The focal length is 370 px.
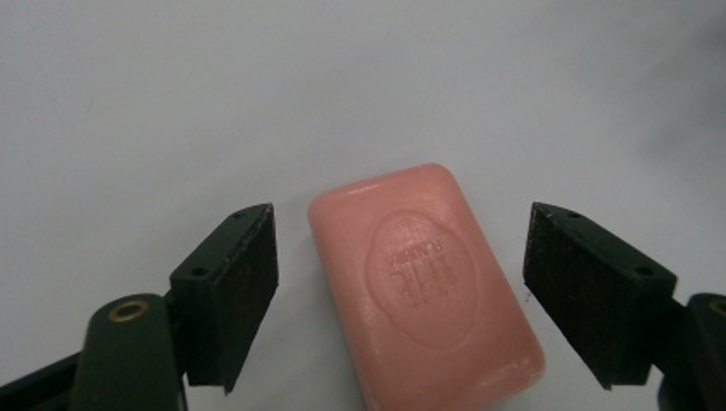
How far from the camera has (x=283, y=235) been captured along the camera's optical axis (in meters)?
0.145

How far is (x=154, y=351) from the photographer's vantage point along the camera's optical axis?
5.5cm

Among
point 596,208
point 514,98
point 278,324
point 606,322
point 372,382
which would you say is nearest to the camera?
point 606,322

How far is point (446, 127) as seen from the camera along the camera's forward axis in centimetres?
17.0

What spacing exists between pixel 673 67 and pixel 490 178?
0.128 m

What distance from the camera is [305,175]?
0.156 m

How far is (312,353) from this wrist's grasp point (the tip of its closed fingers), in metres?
0.052

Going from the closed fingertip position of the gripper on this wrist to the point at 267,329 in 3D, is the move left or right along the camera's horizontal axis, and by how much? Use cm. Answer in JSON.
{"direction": "left", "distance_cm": 4.3}

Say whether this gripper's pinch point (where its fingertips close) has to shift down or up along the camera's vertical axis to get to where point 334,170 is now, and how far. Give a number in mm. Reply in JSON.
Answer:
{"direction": "up", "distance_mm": 22}

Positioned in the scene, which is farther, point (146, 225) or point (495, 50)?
point (495, 50)

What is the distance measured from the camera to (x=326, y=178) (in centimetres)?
15.6

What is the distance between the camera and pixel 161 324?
0.062m

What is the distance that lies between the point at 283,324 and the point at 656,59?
0.228 meters

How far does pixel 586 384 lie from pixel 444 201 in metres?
0.080

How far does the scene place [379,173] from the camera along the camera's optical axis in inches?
6.23

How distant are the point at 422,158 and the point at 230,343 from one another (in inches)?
4.51

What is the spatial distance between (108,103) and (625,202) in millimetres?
233

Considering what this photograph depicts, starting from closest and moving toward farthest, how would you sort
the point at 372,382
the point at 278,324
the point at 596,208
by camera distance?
the point at 372,382 → the point at 278,324 → the point at 596,208

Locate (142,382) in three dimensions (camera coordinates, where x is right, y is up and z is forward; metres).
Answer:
(-0.030, -0.024, 0.050)

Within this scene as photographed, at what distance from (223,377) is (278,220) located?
8.3cm

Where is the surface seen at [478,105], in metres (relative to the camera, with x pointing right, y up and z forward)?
(0.055, 0.048, 0.176)

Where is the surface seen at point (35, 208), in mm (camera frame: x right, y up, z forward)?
(-130, -1, 145)

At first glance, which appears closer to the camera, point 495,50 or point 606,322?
point 606,322

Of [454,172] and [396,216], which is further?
[454,172]

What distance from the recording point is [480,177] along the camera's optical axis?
15.9 cm

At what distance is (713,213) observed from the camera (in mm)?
156

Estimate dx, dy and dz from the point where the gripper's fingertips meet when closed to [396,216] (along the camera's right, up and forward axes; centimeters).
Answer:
(0.1, 0.4, 0.5)
